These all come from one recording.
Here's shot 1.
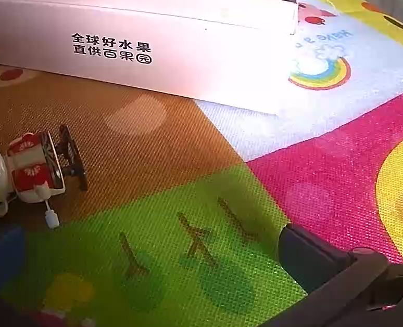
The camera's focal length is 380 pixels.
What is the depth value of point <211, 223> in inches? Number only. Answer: 6.5
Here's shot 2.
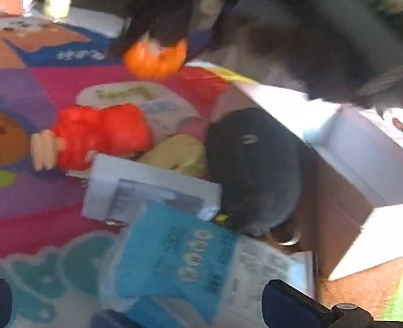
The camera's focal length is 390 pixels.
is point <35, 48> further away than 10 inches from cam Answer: Yep.
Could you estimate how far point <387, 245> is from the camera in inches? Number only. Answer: 11.9
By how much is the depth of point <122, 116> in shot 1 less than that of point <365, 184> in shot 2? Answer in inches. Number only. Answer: 9.8
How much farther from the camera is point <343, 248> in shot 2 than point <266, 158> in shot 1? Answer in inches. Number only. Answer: 2.8
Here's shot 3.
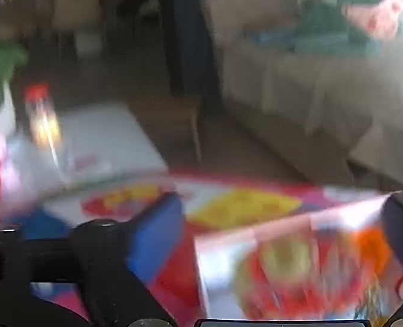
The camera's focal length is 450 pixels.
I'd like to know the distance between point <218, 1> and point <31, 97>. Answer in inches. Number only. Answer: 42.4
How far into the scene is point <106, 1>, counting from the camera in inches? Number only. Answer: 151.6
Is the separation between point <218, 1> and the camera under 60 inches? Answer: Nope.
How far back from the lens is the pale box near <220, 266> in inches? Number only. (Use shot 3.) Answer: 14.4
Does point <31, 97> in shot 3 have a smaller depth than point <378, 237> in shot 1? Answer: Nope.
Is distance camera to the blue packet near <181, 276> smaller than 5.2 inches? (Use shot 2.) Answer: Nope.
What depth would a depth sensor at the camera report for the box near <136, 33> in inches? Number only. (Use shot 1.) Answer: 7.8
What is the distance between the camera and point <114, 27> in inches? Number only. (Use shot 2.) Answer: 46.8
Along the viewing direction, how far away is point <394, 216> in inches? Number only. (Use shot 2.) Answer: 10.7
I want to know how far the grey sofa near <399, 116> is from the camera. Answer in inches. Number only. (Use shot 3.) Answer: 36.5
